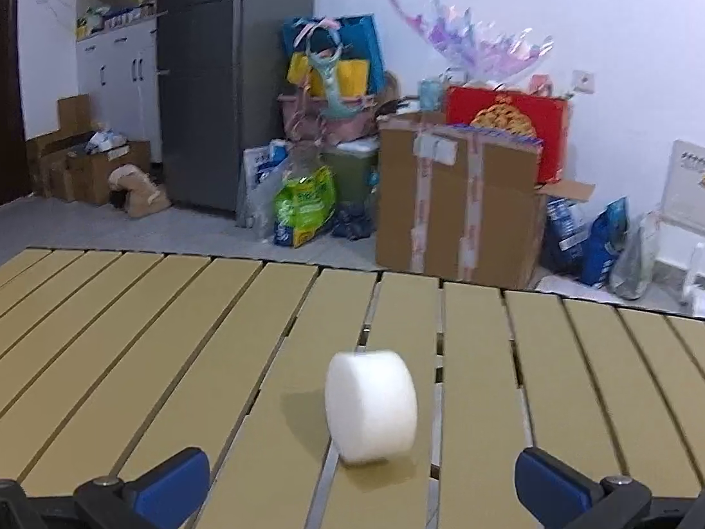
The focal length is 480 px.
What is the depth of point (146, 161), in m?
2.432
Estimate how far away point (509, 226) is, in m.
1.382
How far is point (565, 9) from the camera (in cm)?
143.7
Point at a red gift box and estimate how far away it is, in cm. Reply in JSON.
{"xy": [508, 117], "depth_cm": 136.7}
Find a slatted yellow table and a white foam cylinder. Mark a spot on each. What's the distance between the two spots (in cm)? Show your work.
Slatted yellow table: at (109, 342), depth ~ 36.0 cm
White foam cylinder: at (371, 407), depth ~ 24.6 cm
Gap in the image plane ~ 21.6 cm
Depth gap = 36.0 - 24.6 = 11.4 cm
Total distance = sqrt(gap in the image plane**2 + depth gap**2) = sqrt(21.6**2 + 11.4**2) = 24.4 cm
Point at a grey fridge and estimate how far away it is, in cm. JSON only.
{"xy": [231, 59], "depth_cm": 166.1}
